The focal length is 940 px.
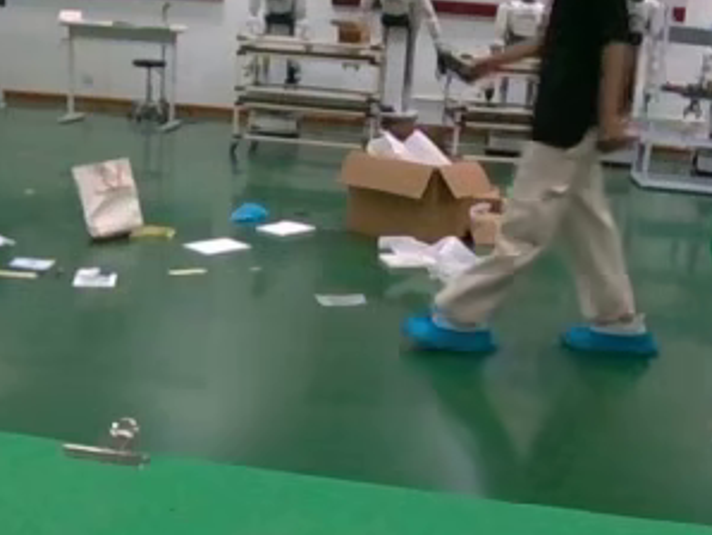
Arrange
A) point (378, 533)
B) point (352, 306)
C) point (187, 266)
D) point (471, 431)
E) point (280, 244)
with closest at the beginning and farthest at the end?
point (378, 533), point (471, 431), point (352, 306), point (187, 266), point (280, 244)

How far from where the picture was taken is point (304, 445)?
2.587m

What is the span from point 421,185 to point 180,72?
365.6 centimetres

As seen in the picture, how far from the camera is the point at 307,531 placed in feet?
2.358

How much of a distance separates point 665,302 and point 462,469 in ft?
5.710

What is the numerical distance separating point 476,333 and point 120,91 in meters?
5.087

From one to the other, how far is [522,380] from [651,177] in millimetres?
3450

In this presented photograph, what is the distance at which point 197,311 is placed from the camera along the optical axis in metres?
3.478

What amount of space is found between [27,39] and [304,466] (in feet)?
19.592

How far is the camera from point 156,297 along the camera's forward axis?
11.766 ft

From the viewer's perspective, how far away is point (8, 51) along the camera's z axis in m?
7.412

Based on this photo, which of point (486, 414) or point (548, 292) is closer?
point (486, 414)

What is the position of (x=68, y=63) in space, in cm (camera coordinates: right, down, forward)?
(-227.9, -162.1, 738.4)

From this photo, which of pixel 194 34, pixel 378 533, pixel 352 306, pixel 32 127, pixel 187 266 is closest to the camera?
pixel 378 533

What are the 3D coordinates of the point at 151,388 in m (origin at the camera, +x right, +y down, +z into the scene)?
(-0.617, 0.363, 2.847)

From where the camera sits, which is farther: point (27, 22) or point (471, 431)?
point (27, 22)

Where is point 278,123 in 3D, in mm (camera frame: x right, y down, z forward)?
(-582, -1088, 7021)

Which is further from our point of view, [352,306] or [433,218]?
[433,218]

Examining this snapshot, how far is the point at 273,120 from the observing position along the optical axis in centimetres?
702.4

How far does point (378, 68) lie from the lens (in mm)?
6360

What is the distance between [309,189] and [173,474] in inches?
181.53

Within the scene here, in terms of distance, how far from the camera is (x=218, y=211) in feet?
15.829

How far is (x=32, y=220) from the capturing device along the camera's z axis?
14.485 feet
